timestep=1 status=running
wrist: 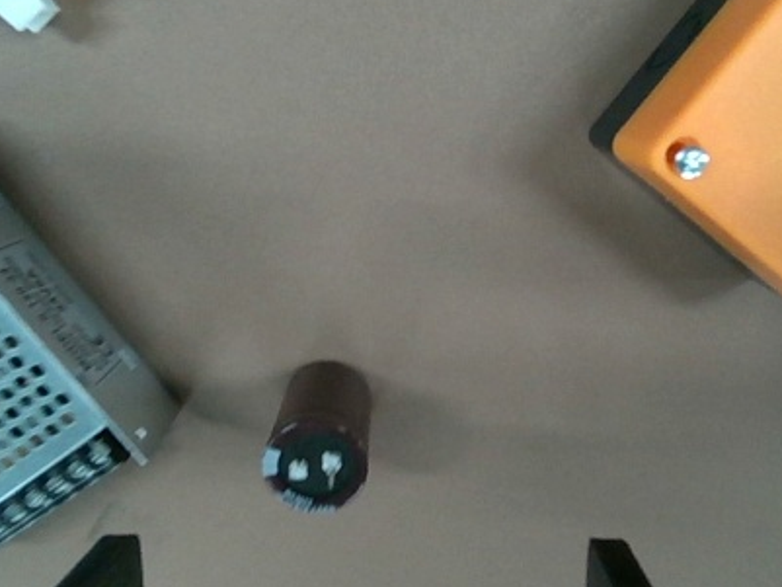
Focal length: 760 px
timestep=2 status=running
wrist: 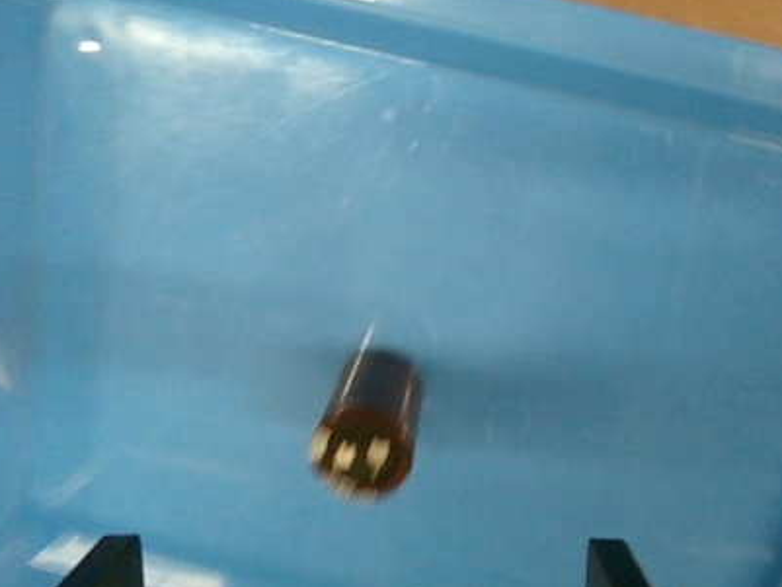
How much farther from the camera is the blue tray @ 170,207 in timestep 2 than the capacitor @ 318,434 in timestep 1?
1.5 in
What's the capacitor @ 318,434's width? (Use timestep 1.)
1.1 in
